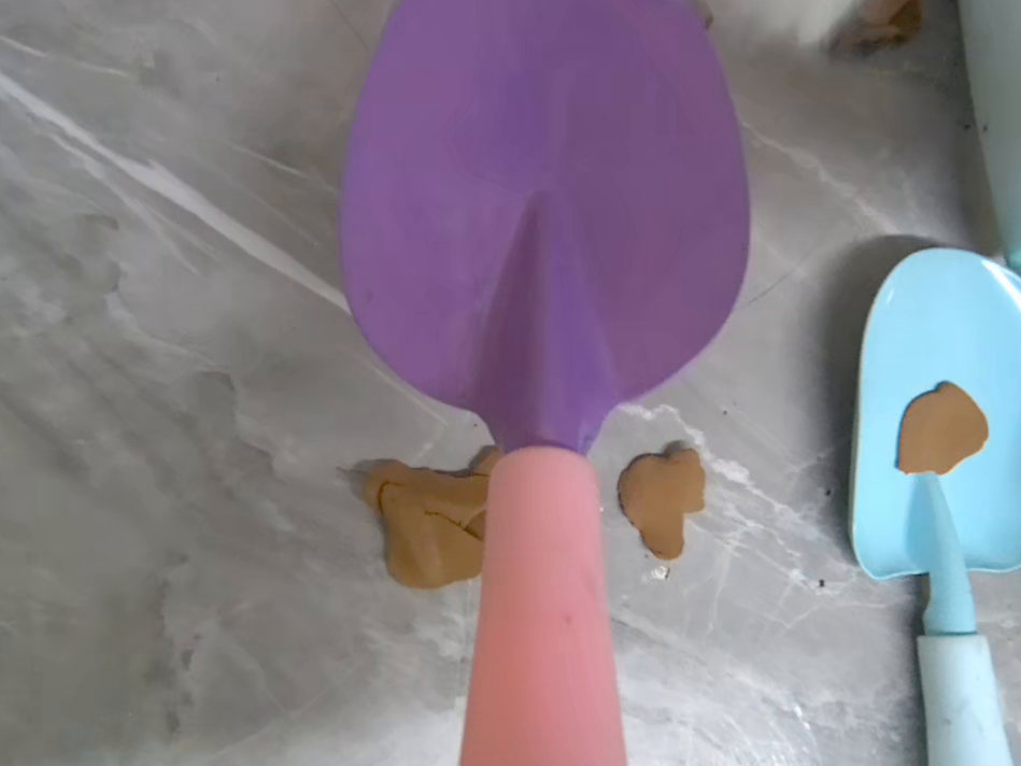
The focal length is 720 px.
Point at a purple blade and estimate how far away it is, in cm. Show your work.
Pixel: (546, 193)
Opposite edges: (382, 355), (688, 6)
Apparent span = sqrt((688 - 382)**2 + (355 - 6)**2) = 464 px
Actual span ~ 7.7 cm
Distance = focal length * actual span / apparent span = 720 * 7.7 / 464 = 11.9 cm
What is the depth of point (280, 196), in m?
0.17
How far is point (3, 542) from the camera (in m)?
0.16
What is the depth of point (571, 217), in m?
0.12
